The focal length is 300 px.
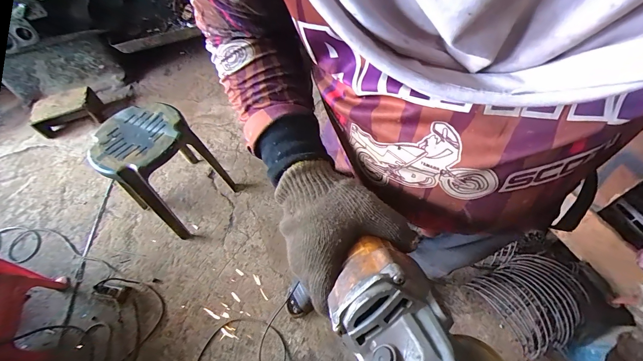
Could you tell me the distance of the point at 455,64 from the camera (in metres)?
0.181

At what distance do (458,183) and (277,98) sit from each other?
0.612 feet

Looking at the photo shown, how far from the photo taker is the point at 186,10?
1.774 m

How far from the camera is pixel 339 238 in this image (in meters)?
0.245

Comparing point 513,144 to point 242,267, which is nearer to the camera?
point 513,144

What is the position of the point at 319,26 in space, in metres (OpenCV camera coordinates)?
(-0.001, -0.107, 0.207)

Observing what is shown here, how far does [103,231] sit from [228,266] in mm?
605

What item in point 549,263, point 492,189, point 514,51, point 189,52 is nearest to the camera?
point 514,51

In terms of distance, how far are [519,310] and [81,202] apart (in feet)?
5.938

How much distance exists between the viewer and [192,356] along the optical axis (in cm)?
102.3

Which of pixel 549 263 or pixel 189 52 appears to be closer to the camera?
pixel 549 263

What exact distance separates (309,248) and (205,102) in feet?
5.631

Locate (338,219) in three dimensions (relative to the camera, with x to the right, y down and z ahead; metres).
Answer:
(0.014, 0.032, 0.250)

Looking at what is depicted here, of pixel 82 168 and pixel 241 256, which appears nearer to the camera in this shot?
pixel 241 256

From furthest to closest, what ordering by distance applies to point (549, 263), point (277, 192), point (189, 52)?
point (189, 52), point (549, 263), point (277, 192)

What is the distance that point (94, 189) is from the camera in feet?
4.658

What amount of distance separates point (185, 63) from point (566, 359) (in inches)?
90.87

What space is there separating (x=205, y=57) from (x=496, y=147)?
2244 mm

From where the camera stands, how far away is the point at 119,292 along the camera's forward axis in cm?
112.3

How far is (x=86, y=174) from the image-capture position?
1459mm

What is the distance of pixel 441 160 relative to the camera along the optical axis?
0.728ft

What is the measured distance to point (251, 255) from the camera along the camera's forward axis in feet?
3.944

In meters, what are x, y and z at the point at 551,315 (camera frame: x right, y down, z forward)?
(0.685, 0.401, 0.892)
